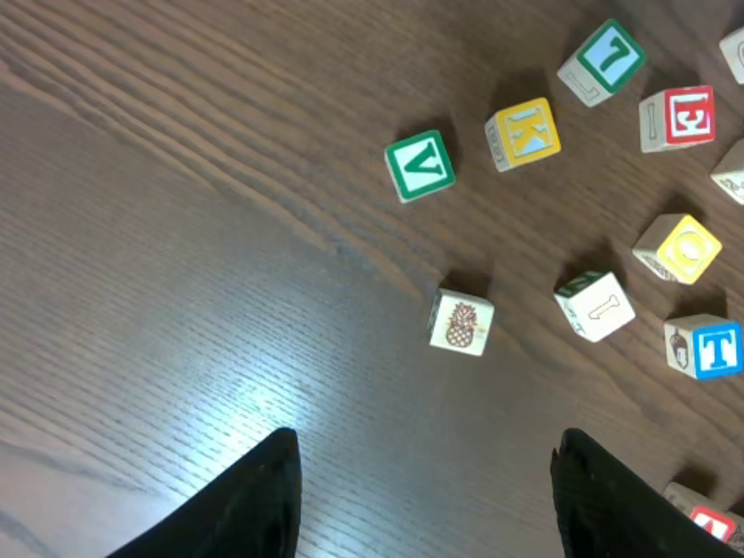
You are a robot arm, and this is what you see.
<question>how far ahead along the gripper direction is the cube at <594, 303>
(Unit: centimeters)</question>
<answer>18</answer>
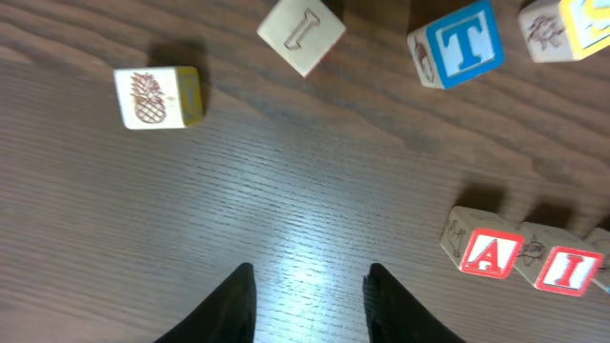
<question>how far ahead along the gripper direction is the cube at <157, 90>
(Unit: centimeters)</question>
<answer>8</answer>
